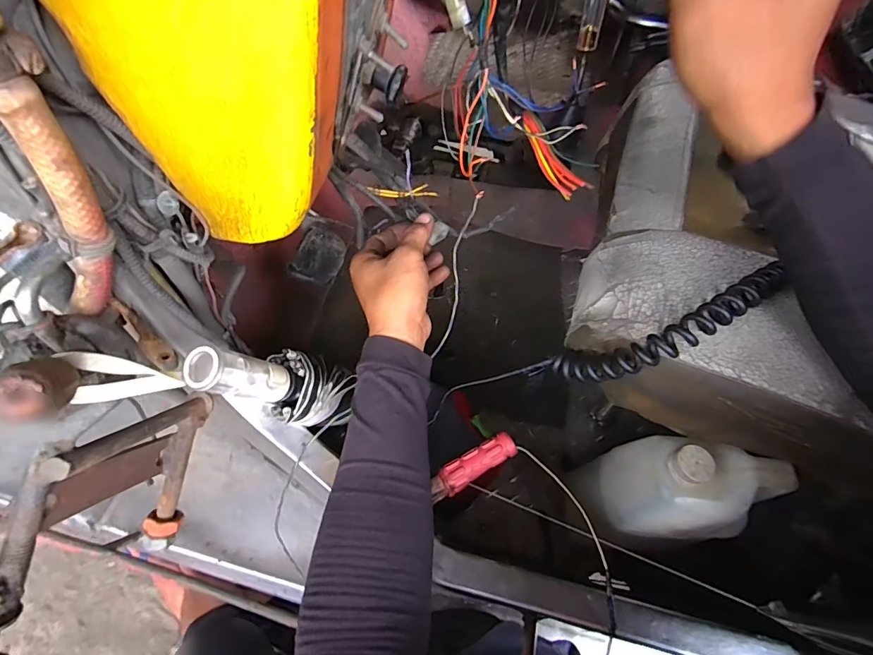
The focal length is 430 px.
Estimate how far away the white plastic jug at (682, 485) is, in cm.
41.7
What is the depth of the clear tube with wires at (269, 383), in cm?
36.1
